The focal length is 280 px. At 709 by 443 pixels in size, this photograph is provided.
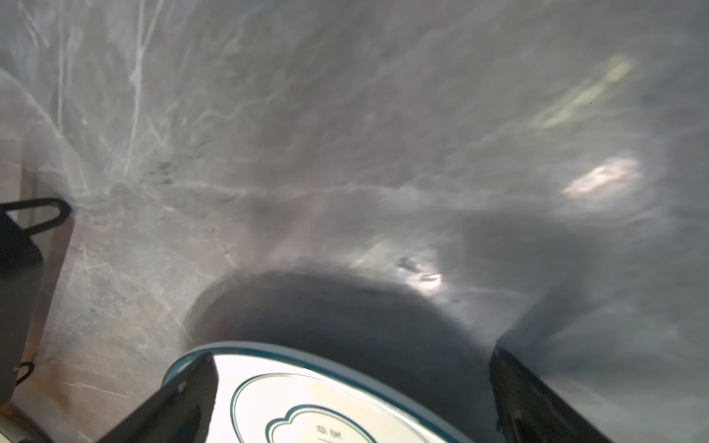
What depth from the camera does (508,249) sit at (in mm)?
84

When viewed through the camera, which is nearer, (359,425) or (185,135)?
(185,135)

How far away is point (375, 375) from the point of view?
126 millimetres

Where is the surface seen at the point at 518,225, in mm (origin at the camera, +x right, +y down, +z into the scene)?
(47, 1, 80)

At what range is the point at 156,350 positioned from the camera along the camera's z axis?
189 millimetres

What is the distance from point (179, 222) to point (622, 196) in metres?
0.16

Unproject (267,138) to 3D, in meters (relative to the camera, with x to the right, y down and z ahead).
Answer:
(-0.030, -0.027, 0.095)

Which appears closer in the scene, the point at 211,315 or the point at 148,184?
the point at 148,184

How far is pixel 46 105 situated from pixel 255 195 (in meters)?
0.11

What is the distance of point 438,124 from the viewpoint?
7.6 centimetres

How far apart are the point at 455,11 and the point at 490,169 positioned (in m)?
0.04

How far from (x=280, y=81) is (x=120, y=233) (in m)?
0.13

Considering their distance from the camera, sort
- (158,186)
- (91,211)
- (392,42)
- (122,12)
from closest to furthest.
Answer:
(392,42) < (122,12) < (158,186) < (91,211)

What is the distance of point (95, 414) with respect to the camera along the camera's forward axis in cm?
29.5

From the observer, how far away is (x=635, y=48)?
0.06 metres

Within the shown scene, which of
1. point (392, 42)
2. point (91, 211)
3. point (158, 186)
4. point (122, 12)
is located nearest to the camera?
point (392, 42)

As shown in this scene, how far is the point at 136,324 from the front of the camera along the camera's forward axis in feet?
0.60

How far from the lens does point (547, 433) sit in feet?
0.24

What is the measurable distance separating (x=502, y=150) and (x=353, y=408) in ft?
0.38

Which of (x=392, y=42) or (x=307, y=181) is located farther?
(x=307, y=181)

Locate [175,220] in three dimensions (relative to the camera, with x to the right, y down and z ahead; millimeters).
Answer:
(-83, -1, 129)

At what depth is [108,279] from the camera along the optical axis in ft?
0.56
